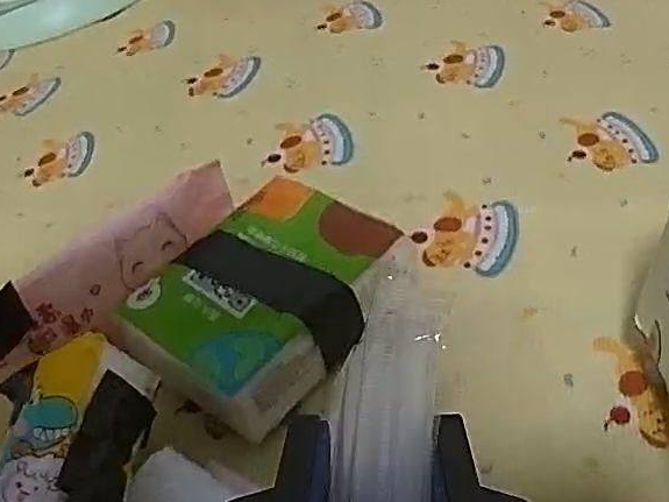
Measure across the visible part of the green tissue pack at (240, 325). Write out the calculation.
Physical size ≈ 7.3 cm
Edges: (175, 387), (360, 213)
Size in pixels = √((360 - 175)² + (387 - 213)²) = 254 px
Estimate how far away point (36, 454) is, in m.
0.142
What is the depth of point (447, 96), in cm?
30.1
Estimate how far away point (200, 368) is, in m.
0.175
